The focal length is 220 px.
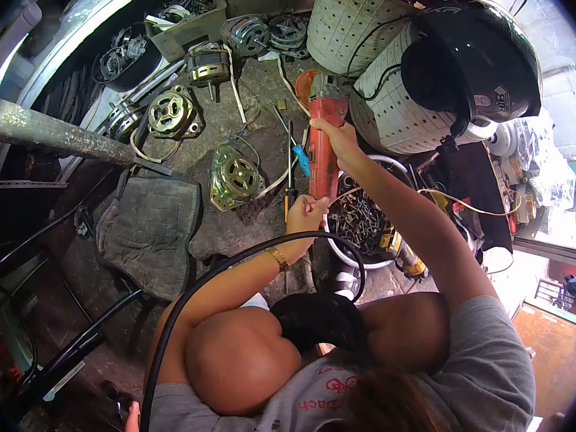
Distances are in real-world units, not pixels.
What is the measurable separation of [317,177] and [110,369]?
1214 mm

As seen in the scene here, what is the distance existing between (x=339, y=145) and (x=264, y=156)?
0.277 meters

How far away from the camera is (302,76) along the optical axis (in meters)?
0.414

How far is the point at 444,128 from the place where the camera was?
315 mm

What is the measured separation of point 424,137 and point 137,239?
2.484 ft

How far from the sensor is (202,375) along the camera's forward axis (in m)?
0.163

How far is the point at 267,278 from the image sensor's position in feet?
1.176

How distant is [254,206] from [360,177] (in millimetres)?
321

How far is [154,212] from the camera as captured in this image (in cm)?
53.2

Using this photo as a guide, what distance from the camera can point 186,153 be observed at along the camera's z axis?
0.577 m

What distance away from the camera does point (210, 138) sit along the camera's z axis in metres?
0.583

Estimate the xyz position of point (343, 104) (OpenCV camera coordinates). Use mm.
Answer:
(104, -209, 373)

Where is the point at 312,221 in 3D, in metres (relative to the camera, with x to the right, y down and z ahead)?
(0.044, 0.010, 0.406)

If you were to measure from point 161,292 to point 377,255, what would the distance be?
0.597 meters

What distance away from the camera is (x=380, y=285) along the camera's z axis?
0.669 m

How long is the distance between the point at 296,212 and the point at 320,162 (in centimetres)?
10.6

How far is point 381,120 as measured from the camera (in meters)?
0.450

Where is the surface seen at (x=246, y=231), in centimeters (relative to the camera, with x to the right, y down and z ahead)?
(-11.2, 4.1, 59.5)
